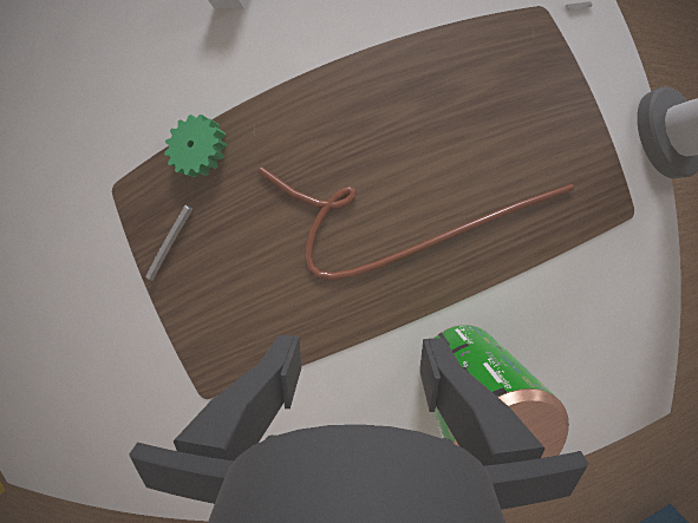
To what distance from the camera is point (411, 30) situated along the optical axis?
239mm

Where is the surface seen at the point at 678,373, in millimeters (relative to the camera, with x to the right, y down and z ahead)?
(1470, 485, 1027)

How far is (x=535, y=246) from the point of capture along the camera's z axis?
25.1 cm

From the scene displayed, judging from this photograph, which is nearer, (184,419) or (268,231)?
(268,231)

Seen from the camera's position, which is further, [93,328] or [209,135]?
[93,328]

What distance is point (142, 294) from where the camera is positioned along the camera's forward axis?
0.27m

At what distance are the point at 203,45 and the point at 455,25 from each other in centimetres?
21.1

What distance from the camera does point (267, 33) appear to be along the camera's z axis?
0.804ft

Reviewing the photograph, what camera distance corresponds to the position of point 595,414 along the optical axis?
0.865 ft

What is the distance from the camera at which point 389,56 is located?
24.2cm

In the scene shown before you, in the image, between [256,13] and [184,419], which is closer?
[256,13]

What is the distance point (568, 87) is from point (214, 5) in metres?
0.31

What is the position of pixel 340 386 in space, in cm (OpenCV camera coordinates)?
(-0.7, 10.0, 27.1)

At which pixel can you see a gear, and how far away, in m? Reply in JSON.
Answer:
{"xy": [195, 145], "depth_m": 0.239}

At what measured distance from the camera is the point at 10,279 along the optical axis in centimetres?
28.3

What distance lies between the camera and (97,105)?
25.7cm

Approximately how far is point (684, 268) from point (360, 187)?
5.080 feet

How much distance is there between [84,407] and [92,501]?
0.567 feet
